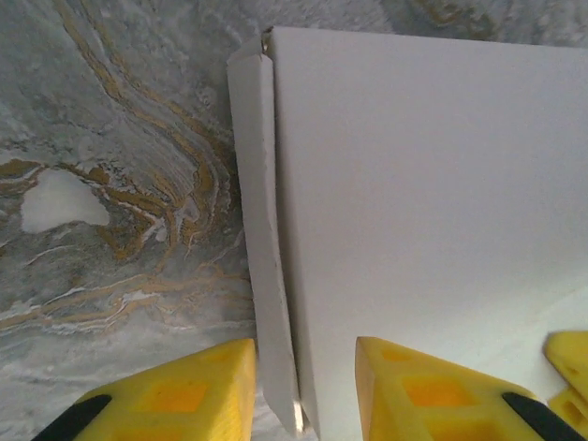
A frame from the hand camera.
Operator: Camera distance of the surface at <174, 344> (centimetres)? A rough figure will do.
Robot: Approximately 13 cm.
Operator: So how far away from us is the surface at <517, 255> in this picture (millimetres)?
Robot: Approximately 158 mm.
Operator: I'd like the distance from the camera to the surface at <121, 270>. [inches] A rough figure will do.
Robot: Approximately 5 in.
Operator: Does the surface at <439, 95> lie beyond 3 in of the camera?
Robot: Yes.
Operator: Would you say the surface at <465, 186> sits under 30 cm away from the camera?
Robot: Yes.
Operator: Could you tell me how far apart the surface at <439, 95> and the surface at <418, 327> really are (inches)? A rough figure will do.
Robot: Approximately 3 in.
